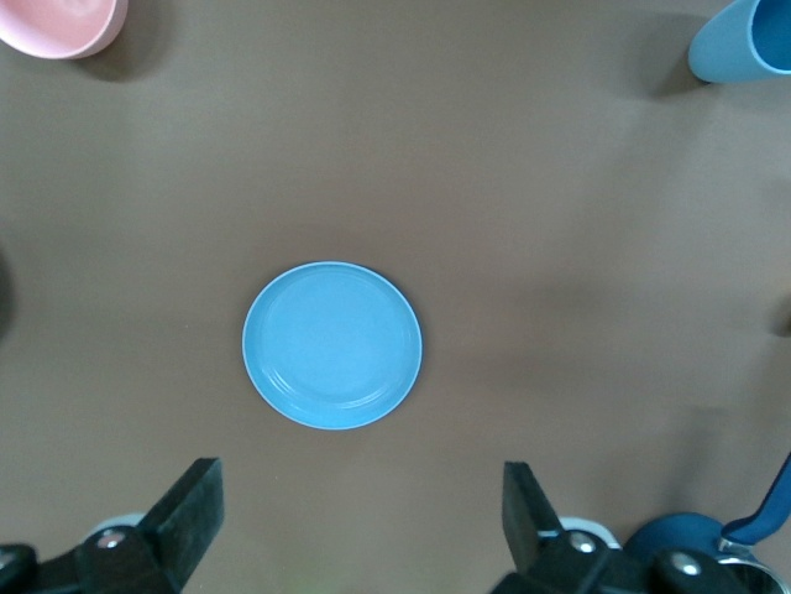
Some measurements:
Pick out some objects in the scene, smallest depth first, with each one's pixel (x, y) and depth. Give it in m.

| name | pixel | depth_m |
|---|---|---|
| blue cup | [750, 40] | 0.397 |
| blue plate | [329, 345] | 0.551 |
| blue cup | [698, 532] | 0.585 |

